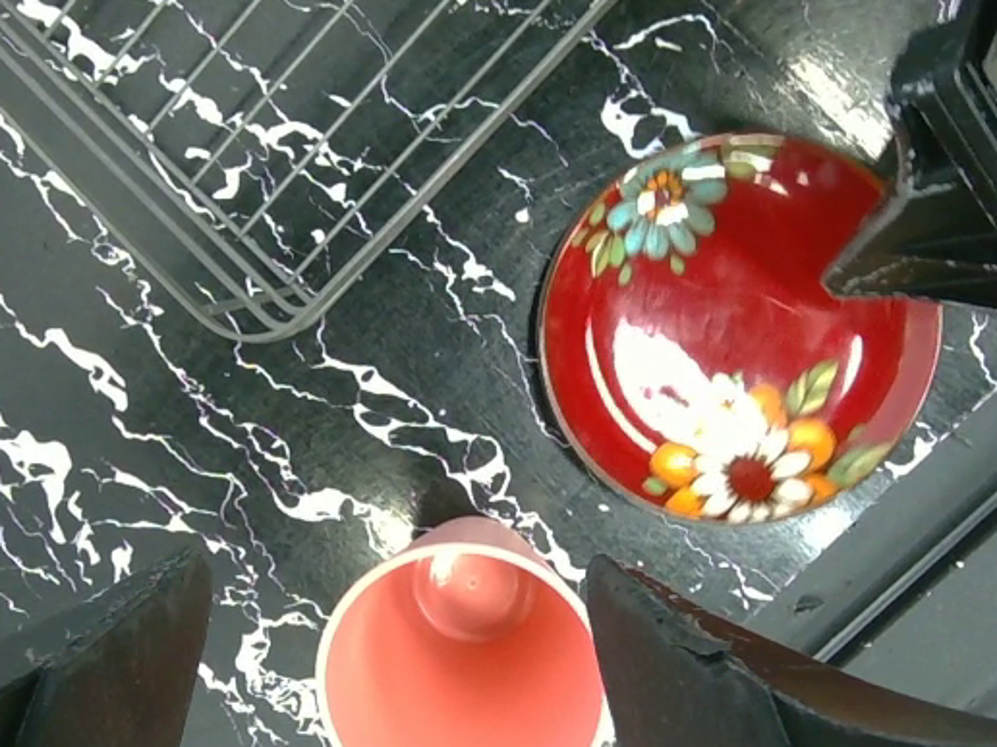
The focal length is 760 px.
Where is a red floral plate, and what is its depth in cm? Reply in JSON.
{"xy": [727, 392], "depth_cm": 31.9}
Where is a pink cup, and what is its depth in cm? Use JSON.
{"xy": [460, 697], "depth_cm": 29.4}
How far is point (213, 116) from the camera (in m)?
0.34
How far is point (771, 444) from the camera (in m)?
0.31
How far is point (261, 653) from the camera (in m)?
0.36
